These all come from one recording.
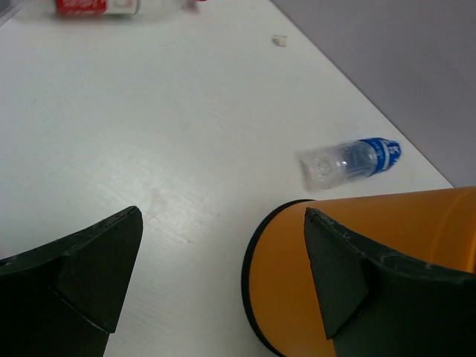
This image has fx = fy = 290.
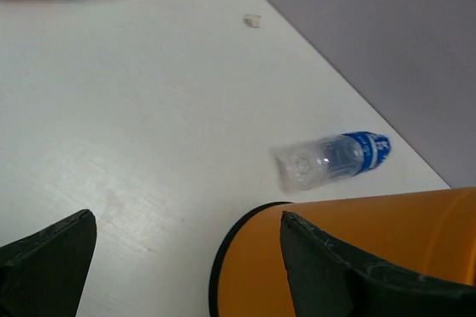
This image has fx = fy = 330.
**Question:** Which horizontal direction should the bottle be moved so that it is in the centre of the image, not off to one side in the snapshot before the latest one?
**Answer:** Left.

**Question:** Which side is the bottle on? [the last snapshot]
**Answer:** Right.

